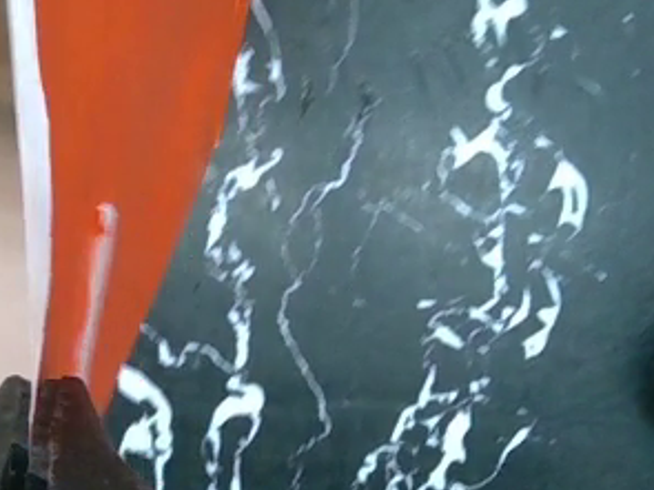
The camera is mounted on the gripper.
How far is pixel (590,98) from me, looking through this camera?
It's about 37.3 centimetres away.
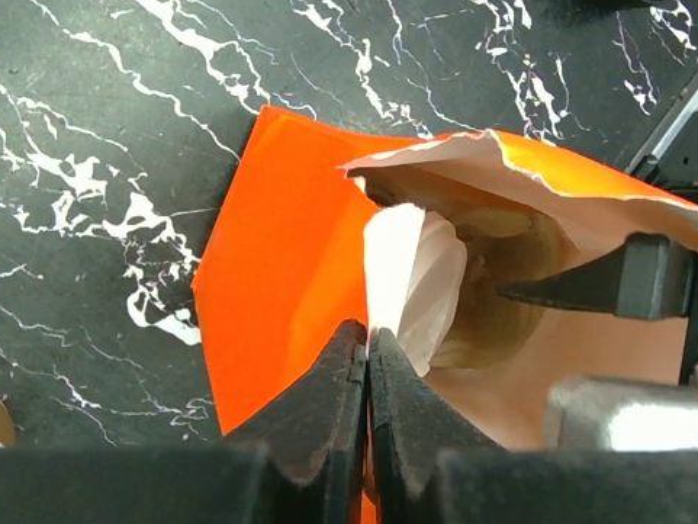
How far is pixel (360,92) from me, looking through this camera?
It's about 39.2 centimetres away.
